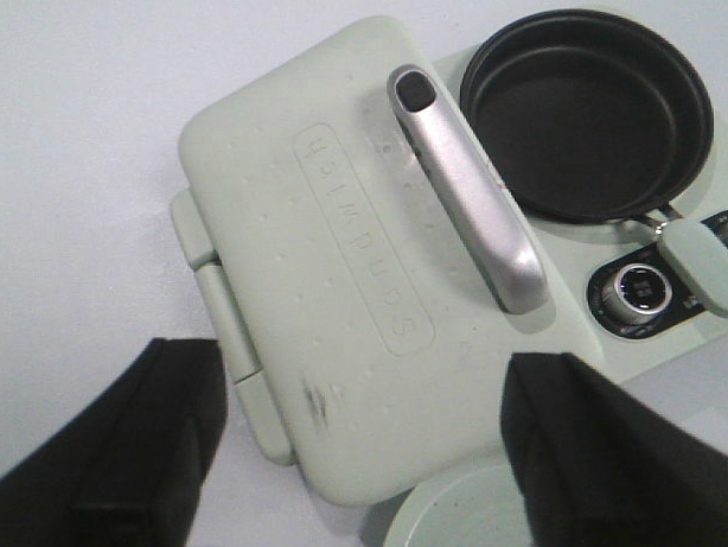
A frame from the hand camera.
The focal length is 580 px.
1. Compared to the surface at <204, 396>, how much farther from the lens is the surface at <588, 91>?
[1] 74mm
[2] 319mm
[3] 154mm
2
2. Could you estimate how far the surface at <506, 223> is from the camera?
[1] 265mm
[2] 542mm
1
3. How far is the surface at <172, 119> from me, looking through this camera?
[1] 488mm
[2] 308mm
1
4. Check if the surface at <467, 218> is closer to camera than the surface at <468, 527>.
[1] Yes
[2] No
1
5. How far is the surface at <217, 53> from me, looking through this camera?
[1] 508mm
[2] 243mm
1
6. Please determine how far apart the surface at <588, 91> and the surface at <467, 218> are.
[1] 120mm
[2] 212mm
2
